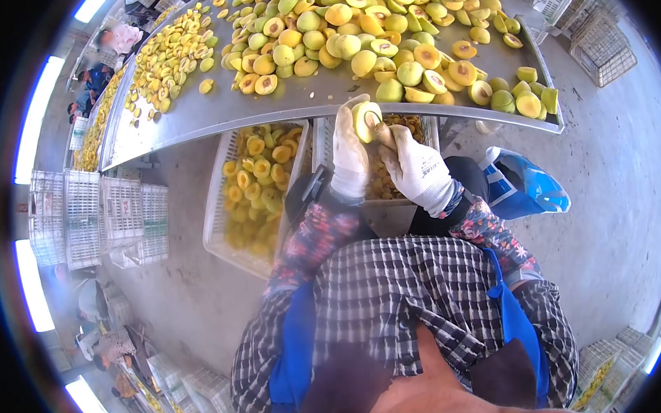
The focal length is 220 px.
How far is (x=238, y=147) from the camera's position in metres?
0.771

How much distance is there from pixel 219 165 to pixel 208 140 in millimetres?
606

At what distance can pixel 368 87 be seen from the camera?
429mm

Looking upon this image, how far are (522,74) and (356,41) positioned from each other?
0.400 metres

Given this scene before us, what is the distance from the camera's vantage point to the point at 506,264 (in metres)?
0.263

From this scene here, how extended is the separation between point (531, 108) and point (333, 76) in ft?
1.481

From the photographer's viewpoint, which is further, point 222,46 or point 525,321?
point 222,46

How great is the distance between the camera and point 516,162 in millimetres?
524

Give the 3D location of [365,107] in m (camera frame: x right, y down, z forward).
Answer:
(0.046, -0.135, 0.279)

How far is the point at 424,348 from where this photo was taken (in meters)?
0.173

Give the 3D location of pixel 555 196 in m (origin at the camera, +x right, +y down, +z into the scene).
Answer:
(0.692, -0.035, 0.415)

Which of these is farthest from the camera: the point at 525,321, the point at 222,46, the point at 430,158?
the point at 222,46

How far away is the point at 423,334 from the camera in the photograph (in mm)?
184

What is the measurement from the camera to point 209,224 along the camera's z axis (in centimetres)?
75.7

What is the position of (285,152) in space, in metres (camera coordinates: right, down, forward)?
(-0.146, -0.172, 0.687)

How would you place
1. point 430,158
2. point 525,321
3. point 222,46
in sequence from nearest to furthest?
1. point 525,321
2. point 430,158
3. point 222,46

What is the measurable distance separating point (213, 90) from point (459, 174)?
0.756m

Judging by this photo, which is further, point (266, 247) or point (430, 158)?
point (266, 247)

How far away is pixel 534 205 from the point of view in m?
0.410

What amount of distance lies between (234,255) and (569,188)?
4.729 feet

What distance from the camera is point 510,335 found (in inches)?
5.24

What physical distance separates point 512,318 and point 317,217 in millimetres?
299
